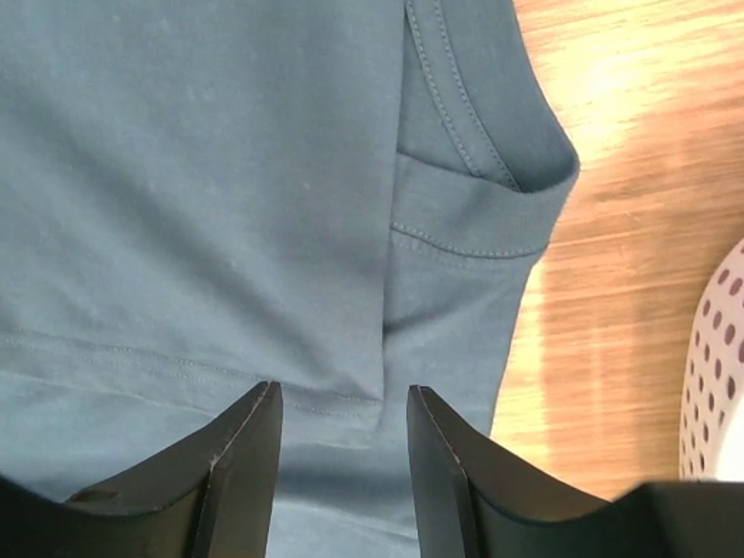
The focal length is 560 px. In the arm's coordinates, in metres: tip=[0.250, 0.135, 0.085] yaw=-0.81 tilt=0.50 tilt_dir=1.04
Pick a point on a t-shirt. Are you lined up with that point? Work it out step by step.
T-shirt: at (179, 196)
Spot straight below the gripper: (372, 305)
Error right in the picture ≈ -0.073 m
Error up in the picture ≈ 0.039 m
Picture right, in the arm's axes = (cos(yaw), sin(yaw)) = (cos(-0.81), sin(-0.81)) = (0.689, -0.724)
Picture up, in the arm's axes = (-sin(yaw), cos(yaw)) = (0.724, 0.689)
Move = error right × picture right + error up × picture up = -0.073 × (0.689, -0.724) + 0.039 × (0.724, 0.689) = (-0.022, 0.080) m
Target = tip + move = (0.250, 0.135) + (-0.022, 0.080) = (0.228, 0.215) m
Length of the move = √((-0.022)² + 0.080²) = 0.083 m
Lined up (within 0.02 m)? 0.083 ≥ 0.02, so no
